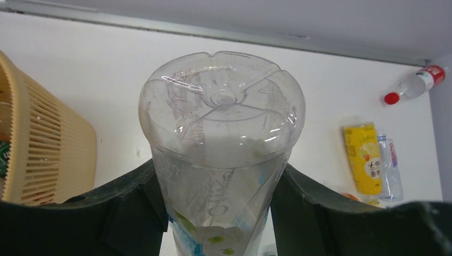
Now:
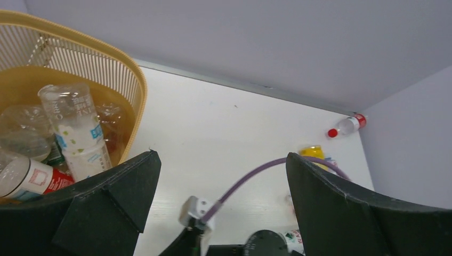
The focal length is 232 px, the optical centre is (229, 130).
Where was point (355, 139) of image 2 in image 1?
[423, 104]
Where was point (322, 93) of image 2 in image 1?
[384, 39]
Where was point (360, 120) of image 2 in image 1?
[436, 76]
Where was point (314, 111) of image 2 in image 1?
[368, 66]
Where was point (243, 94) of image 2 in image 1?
[267, 52]
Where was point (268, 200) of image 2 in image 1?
hidden
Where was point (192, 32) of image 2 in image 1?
out of view
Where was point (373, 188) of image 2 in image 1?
[437, 166]
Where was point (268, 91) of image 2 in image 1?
[303, 43]
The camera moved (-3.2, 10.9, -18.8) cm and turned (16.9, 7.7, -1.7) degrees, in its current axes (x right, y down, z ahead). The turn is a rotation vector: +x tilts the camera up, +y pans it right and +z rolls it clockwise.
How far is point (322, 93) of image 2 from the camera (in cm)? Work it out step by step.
Match in image 1: (384, 39)
Lens distortion: small
Corrected for the turn = (384, 39) rotated by (-16.9, -7.7, 1.7) degrees = (336, 119)
Parallax in y = 119 − 93 = 26 px
Pixels from centre = 119 − 130 = -11 px
Depth = (focal length × move down − pixels from centre × move ahead) / parallax = (232 × 10.9 − (-11) × (-18.8)) / 26 = (2528.8 − 206.8) / 26 = 2322 / 26 = 89.3 cm
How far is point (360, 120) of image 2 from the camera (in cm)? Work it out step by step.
Match in image 1: (436, 76)
Lens distortion: small
Corrected for the turn = (436, 76) rotated by (-16.9, -7.7, 1.7) degrees = (383, 152)
Parallax in y = 152 − 120 = 32 px
Pixels from centre = 152 − 130 = 22 px
Depth = (focal length × move down − pixels from centre × move ahead) / parallax = (232 × 10.9 − 22 × (-18.8)) / 32 = (2528.8 − (-413.6)) / 32 = 2942.4 / 32 = 92.0 cm
